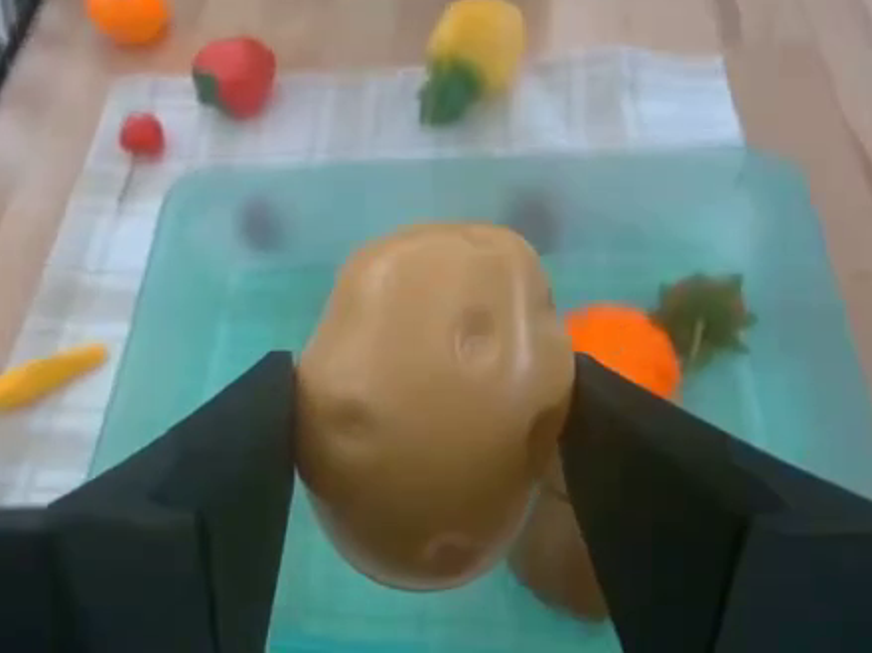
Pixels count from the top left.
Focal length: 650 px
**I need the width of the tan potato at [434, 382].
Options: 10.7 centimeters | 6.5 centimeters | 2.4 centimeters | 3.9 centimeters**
3.9 centimeters

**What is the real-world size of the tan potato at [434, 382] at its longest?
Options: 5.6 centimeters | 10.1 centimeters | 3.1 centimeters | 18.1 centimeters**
5.6 centimeters

